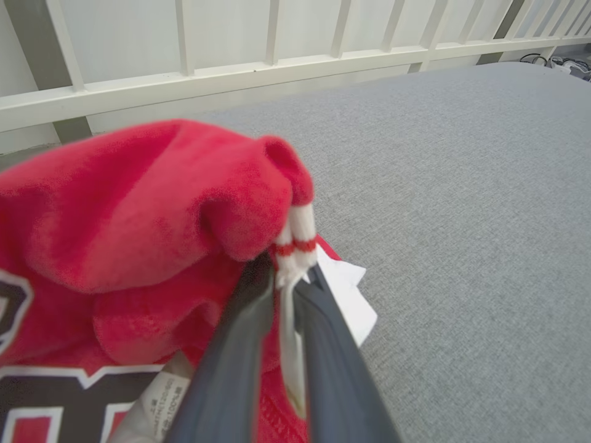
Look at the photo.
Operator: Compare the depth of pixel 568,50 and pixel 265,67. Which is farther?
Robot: pixel 568,50
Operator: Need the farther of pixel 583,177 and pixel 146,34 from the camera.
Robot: pixel 146,34
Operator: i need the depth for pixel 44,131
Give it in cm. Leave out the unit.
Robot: 60.5
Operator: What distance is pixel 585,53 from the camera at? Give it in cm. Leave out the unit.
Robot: 180.5
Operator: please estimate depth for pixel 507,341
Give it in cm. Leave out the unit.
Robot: 15.7
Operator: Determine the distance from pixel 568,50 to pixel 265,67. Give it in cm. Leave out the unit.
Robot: 205.3
